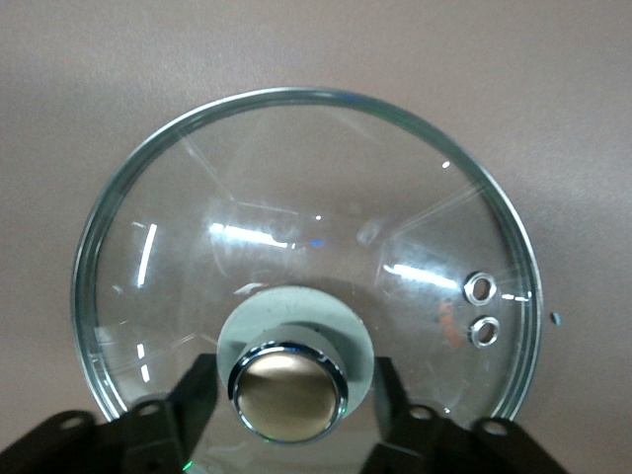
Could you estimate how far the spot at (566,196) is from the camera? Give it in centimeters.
Approximately 18.5 centimeters.
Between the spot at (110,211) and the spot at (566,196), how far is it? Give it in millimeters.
About 228 millimeters apart.
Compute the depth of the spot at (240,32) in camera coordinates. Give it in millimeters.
About 175 millimeters from the camera.
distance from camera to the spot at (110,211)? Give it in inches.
Depth: 7.7 inches.
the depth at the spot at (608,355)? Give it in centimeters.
Roughly 20.2 centimeters from the viewpoint.
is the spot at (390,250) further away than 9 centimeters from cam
Yes
